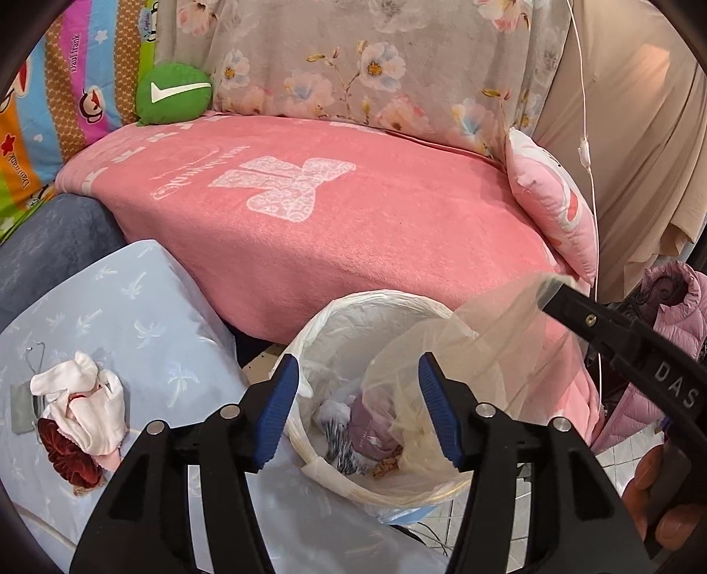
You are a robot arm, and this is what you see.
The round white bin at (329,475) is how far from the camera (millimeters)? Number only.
181
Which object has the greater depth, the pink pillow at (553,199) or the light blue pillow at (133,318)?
pink pillow
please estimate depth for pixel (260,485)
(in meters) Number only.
0.173
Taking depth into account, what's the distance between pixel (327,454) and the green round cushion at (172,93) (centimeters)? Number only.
126.1
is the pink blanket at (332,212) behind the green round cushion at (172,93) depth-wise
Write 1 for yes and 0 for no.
0
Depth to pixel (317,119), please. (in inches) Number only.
33.5
